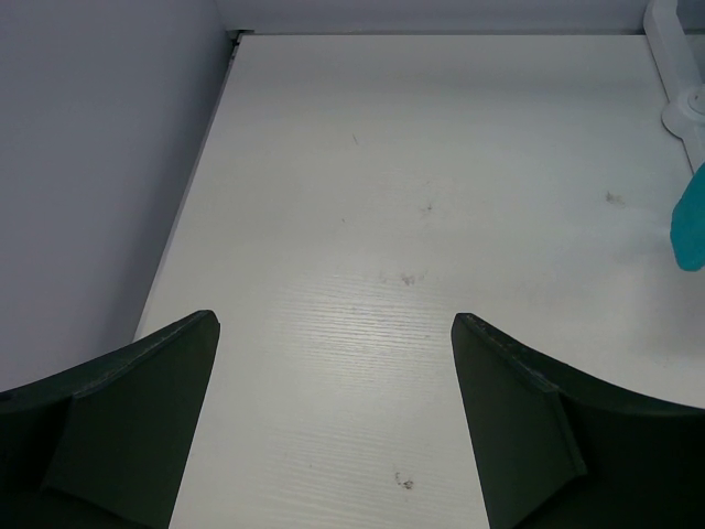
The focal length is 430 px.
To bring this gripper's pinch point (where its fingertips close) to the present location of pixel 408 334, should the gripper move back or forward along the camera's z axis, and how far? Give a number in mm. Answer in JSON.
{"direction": "forward", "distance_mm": 265}

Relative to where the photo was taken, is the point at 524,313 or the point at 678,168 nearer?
the point at 524,313

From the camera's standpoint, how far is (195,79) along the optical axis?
0.583m

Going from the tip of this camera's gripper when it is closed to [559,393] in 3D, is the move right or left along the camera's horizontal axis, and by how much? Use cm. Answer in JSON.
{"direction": "right", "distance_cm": 4.4}

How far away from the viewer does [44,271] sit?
370mm

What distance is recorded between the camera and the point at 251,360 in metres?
0.422

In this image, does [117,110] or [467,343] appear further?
[117,110]

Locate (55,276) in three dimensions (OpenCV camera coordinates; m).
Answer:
(-0.261, 0.004, 0.381)

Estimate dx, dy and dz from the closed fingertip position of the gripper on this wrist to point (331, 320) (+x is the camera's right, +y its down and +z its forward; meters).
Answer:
(-0.011, 0.032, 0.281)

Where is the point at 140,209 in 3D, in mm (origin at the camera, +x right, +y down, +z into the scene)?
(-237, -70, 490)

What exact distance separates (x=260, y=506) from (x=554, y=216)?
15.70 inches

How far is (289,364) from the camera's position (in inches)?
16.40

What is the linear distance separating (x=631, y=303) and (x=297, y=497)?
352 millimetres

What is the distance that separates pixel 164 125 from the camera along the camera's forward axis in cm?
52.3

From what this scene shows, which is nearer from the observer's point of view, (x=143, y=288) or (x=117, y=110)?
(x=117, y=110)

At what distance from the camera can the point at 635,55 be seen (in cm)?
53.2

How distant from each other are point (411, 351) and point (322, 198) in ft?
0.660

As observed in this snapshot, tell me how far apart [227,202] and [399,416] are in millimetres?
308

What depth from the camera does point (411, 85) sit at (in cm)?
55.3

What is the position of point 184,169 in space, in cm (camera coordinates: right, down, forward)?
(-20.8, -13.0, 54.6)

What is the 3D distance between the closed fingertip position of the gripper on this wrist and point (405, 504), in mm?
275

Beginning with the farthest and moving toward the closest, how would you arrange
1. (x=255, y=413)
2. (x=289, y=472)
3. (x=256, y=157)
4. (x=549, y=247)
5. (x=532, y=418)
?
(x=256, y=157) > (x=549, y=247) > (x=255, y=413) > (x=289, y=472) > (x=532, y=418)

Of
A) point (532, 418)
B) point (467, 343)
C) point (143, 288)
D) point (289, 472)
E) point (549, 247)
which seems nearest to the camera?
point (532, 418)

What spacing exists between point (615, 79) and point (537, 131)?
0.128 meters

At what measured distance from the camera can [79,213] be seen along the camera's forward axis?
0.404 m

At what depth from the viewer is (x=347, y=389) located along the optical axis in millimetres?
399

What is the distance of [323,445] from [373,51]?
0.506 metres
